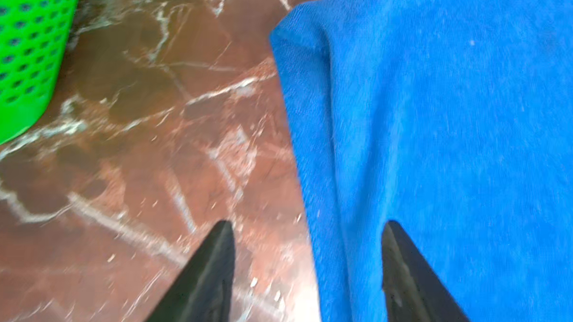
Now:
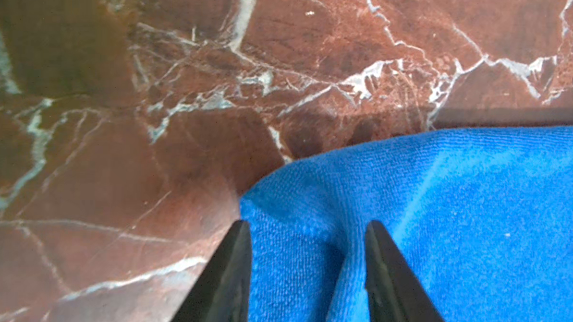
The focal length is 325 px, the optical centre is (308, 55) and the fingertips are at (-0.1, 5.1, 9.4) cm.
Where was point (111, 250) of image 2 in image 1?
[207, 76]
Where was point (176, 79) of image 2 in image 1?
out of view
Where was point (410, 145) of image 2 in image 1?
out of view
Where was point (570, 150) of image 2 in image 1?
out of view
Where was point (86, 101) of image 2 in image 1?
[181, 0]
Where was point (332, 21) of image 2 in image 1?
out of view
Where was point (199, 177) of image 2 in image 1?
[245, 33]
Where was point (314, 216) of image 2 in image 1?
[310, 41]
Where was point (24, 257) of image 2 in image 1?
[167, 82]
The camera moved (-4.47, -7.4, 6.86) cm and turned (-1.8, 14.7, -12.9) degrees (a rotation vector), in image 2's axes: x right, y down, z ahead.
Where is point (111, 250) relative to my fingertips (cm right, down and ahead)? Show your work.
Same point in image 1: (207, 76)
Lens distortion: small
Without the rotation = (207, 76) rotated by (1.8, -14.7, 12.9) degrees = (105, 32)
Shift in y = 32 - 250 = -218 px
Pixels from centre = 32 - 55 = -23 px
Depth = (focal length × move down - pixels from centre × move ahead) / shift = (325 × (-7.4) - (-23) × 6.86) / (-218) = (-2405 - (-157.78)) / (-218) = -2247.22 / (-218) = 10.3 cm
Right of the camera ≈ -6.3 cm
Down from the camera ≈ 5.8 cm
From the fingertips = (right, down, depth) - fingertips = (-6.3, 5.8, 10.3) - (-0.1, 5.1, 9.4) = (-6.2, 0.7, 0.9) cm
If I closed now, would that point be between the fingertips? no
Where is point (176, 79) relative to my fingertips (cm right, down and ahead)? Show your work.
Same point in image 1: out of view, so can't triangulate
Depth by eye ≈ 11.3 cm
Right of the camera = (x - centre x) × depth / focal length = (176 - 308) × 11.3 / 325 = -4.6 cm
Down from the camera = (y - centre y) × depth / focal length = (79 - 55) × 11.3 / 325 = 0.8 cm
From the fingertips = (right, down, depth) - fingertips = (-4.6, 0.8, 11.3) - (-0.1, 5.1, 9.4) = (-4.5, -4.3, 1.9) cm
If I closed now, would that point be between the fingertips? no
